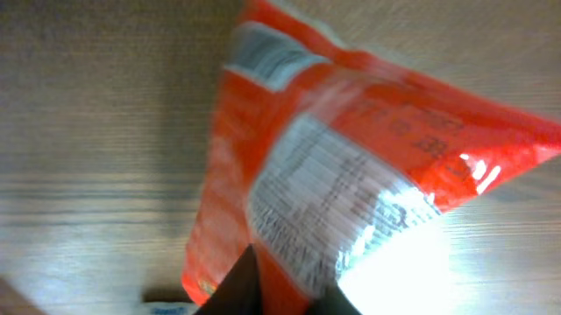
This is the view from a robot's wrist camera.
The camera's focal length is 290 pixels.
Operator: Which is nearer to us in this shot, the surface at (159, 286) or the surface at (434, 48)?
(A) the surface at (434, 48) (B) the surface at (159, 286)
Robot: A
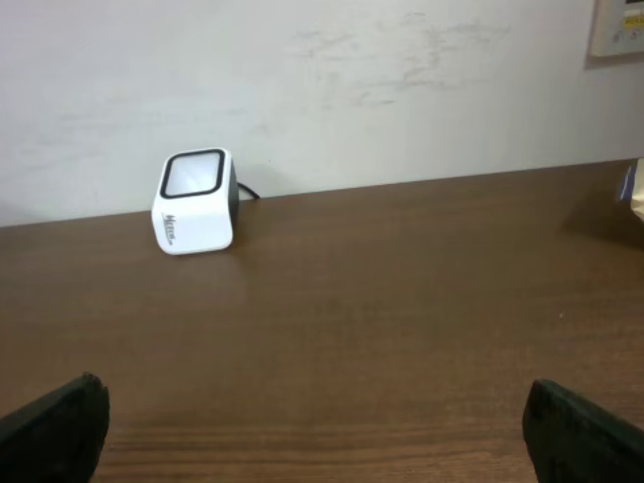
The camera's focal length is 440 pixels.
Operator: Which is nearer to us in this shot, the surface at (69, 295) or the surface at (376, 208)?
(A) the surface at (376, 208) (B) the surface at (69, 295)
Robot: B
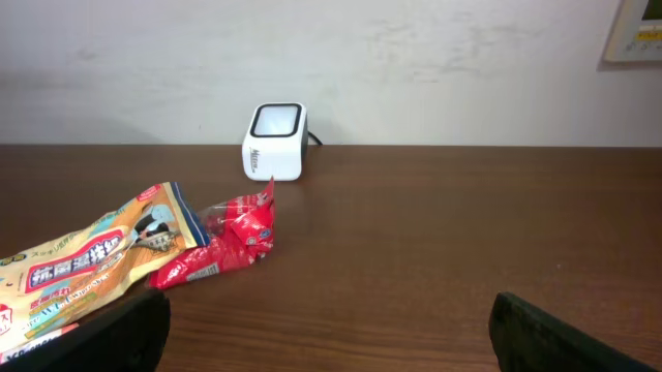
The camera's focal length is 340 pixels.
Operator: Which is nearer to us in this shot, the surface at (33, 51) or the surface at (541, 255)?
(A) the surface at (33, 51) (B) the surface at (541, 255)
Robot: B
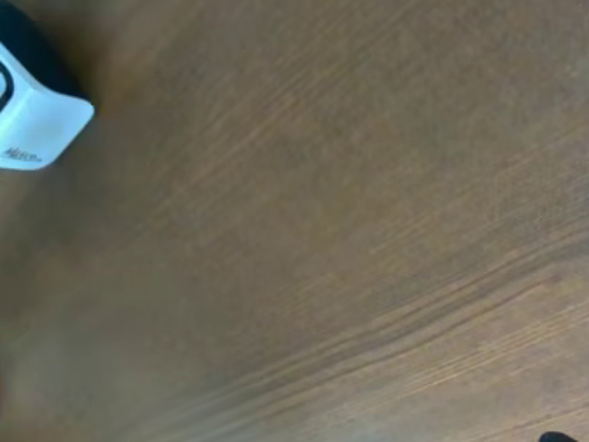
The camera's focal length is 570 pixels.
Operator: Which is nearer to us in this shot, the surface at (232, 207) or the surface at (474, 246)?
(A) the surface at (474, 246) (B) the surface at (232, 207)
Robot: A
